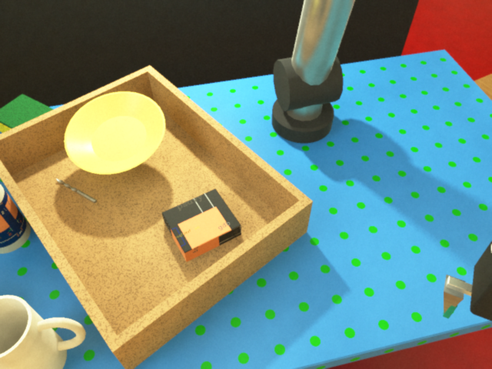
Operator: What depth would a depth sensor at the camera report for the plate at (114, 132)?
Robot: I'd say 26.1 inches.
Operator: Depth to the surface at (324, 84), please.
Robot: The surface at (324, 84) sits about 25.9 inches away.
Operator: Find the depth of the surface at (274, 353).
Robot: 20.1 inches or so.
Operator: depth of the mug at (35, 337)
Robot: Roughly 17.1 inches from the viewpoint.
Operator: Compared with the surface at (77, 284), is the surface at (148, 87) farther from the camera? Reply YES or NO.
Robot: YES.
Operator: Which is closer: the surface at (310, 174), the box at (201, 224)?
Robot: The nearer one is the box at (201, 224).
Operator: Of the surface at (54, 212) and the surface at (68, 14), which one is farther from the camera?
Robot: The surface at (68, 14) is further away.
